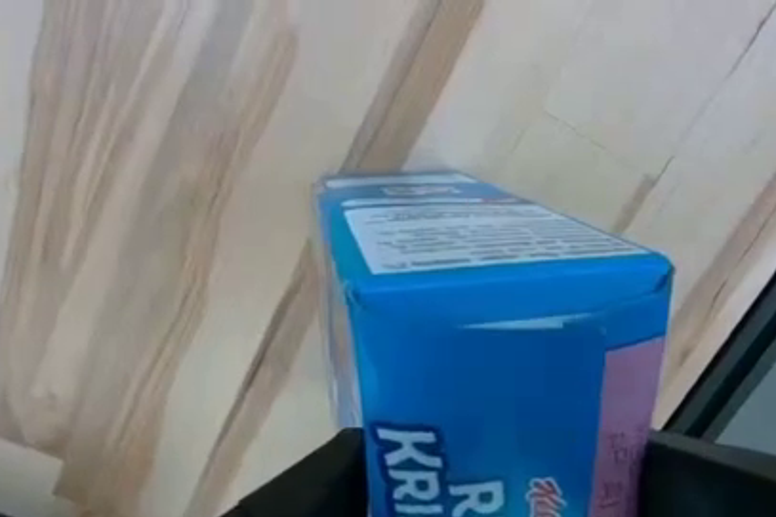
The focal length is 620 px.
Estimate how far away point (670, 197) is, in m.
0.196
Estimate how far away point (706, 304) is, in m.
0.213
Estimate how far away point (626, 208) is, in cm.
19.7
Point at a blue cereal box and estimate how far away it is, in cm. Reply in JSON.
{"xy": [496, 306], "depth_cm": 7.2}
